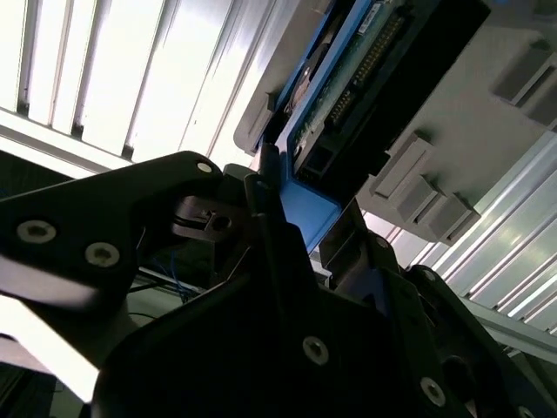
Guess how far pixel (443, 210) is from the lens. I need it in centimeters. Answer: 28.6 cm
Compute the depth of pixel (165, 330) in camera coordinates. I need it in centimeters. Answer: 6.3 cm
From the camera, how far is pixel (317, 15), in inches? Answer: 8.5 in
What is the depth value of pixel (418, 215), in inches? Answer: 10.9 in
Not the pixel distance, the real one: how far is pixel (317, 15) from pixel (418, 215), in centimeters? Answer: 16.7 cm
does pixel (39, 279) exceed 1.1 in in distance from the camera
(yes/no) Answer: yes
